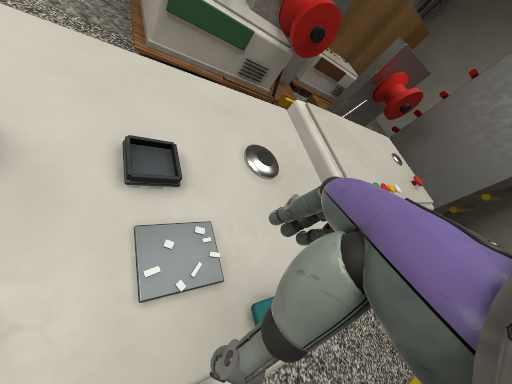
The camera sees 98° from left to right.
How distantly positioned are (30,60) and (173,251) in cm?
45.3

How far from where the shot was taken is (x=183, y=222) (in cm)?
42.2

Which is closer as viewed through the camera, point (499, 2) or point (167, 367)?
point (167, 367)

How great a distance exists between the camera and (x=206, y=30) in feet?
5.550

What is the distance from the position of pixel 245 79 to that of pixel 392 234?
2407 mm

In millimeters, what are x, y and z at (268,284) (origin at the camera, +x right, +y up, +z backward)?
(26, -192, -457)

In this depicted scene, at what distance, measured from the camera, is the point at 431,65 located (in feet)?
15.279

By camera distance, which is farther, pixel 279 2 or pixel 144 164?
pixel 279 2

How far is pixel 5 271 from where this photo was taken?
26.4 centimetres

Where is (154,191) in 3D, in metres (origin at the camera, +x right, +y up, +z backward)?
(-0.194, 0.001, -0.422)

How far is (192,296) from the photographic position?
1.197 ft

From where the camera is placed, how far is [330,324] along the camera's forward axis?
7.7 centimetres

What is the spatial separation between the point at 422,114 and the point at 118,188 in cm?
415.4

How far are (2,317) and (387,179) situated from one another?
5.467ft

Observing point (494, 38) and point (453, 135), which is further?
point (494, 38)

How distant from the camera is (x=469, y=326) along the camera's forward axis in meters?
0.043

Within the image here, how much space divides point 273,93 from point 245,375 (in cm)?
258.9

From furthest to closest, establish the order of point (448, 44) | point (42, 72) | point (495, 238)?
point (448, 44), point (495, 238), point (42, 72)

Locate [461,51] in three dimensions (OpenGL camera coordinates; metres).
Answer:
(3.994, 2.730, -4.290)

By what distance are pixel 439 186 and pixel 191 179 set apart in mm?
3794

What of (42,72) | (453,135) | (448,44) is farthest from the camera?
(448,44)

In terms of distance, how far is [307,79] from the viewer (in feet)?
10.541

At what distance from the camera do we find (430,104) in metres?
4.651
